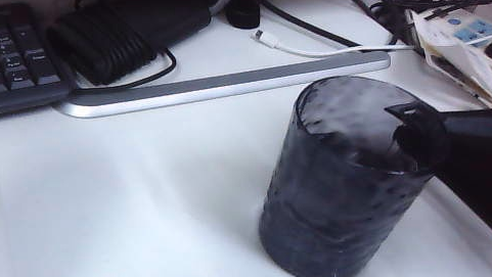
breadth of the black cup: 2.8 inches
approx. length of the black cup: 4.6 inches
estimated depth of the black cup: 10.5 inches
